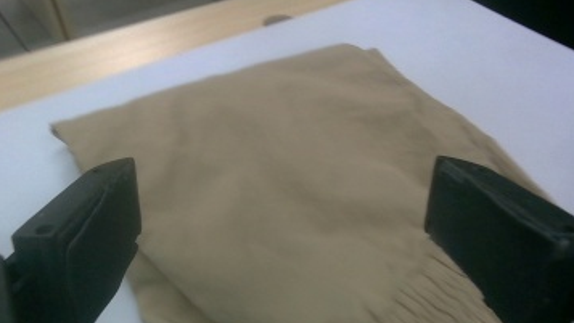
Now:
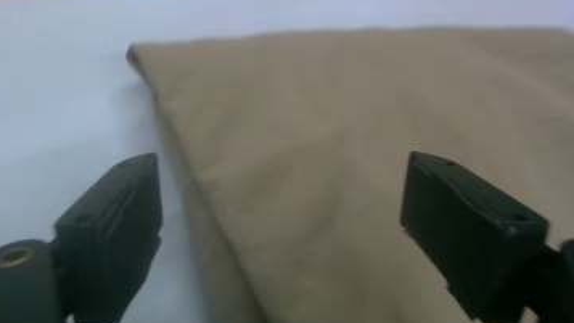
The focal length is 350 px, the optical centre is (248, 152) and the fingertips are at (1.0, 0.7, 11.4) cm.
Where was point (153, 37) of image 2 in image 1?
[64, 117]
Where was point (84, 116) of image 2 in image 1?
[32, 173]
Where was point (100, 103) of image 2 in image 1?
[39, 164]
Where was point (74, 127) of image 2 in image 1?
[27, 181]
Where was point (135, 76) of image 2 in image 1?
[61, 142]
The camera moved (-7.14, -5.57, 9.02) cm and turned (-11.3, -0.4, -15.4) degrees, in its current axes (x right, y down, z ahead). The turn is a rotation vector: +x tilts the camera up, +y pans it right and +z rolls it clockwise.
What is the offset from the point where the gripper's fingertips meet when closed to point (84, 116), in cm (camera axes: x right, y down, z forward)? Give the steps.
Same point in image 1: (32, 173)
Lens distortion: small
Without the rotation = (32, 173) rotated by (11.3, 0.4, 15.4) degrees = (42, 45)
Shift in y = 45 - 116 = -71 px
Pixels from centre = 45 - 152 = -107 px
Depth = (focal length * move down - pixels from centre * move ahead) / shift = (350 * (-5.57) - (-107) * 9.02) / (-71) = (-1949.5 - (-965.14)) / (-71) = -984.36 / (-71) = 13.9 cm
Right of the camera = (x - centre x) * depth / focal length = (84 - 248) * 13.9 / 350 = -6.5 cm
Down from the camera = (y - centre y) * depth / focal length = (116 - 152) * 13.9 / 350 = -1.4 cm
Offset = (right, down, depth) - fingertips = (-6.5, -1.4, 13.9) - (1.0, 0.7, 11.4) = (-7.5, -2.1, 2.5) cm
Between the fingers? no
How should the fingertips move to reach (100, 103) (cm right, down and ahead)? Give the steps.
Same point in image 1: (39, 164)
Lens distortion: small
Without the rotation = (39, 164) rotated by (11.3, 0.4, 15.4) degrees = (50, 38)
Shift in y = 38 - 103 = -65 px
Pixels from centre = 38 - 152 = -114 px
Depth = (focal length * move down - pixels from centre * move ahead) / shift = (350 * (-5.57) - (-114) * 9.02) / (-65) = (-1949.5 - (-1028.28)) / (-65) = -921.22 / (-65) = 14.2 cm
Right of the camera = (x - centre x) * depth / focal length = (100 - 248) * 14.2 / 350 = -6.0 cm
Down from the camera = (y - centre y) * depth / focal length = (103 - 152) * 14.2 / 350 = -2.0 cm
Offset = (right, down, depth) - fingertips = (-6.0, -2.0, 14.2) - (1.0, 0.7, 11.4) = (-7.0, -2.7, 2.8) cm
Between the fingers? no
